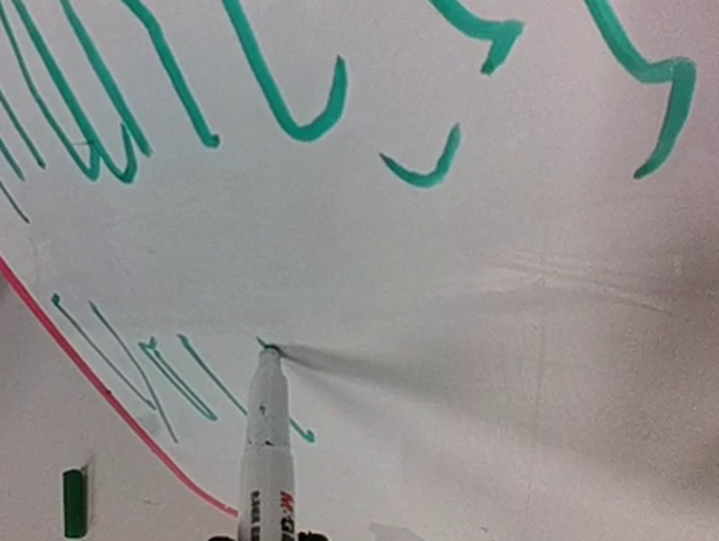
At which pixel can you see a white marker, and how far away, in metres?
(270, 480), 0.101 metres

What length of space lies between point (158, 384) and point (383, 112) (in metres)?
0.135

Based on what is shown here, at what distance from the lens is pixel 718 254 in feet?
0.236

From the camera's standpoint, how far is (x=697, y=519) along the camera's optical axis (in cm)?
11.7

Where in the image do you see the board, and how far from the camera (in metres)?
[564,358], 0.098 metres

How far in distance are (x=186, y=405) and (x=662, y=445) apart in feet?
0.457

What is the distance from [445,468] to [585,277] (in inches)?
2.97

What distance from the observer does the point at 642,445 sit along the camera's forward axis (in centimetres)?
10.6

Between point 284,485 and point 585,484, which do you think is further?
point 585,484

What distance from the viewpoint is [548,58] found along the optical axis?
64 millimetres

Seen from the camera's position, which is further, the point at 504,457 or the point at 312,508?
the point at 312,508

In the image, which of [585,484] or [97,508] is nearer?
[585,484]

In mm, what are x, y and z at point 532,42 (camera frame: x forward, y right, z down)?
(64, 20, -25)

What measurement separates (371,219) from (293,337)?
43 millimetres

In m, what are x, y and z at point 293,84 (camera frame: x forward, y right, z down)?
(0.081, -0.009, -0.026)

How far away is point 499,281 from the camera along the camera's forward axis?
9.1 centimetres

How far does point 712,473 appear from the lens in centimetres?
10.3

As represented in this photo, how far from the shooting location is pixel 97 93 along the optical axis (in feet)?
0.319

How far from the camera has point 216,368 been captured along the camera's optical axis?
0.155 meters
